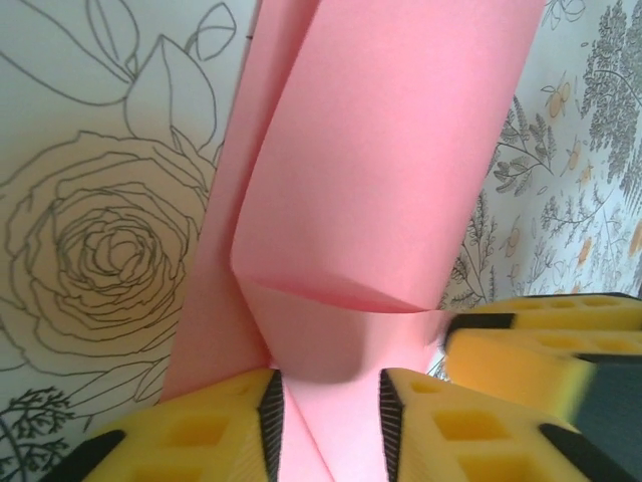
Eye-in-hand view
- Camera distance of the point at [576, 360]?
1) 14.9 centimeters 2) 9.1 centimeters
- 2
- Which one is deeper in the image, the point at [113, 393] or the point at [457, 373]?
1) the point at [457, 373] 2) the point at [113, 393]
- 1
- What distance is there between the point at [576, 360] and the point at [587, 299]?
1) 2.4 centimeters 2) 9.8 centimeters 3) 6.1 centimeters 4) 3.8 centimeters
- 3
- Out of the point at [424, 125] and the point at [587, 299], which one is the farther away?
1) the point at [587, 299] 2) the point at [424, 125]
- 1
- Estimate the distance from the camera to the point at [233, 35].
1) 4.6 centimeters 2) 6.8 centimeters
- 2
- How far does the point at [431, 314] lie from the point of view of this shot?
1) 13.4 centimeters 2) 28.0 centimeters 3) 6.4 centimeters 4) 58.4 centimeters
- 1
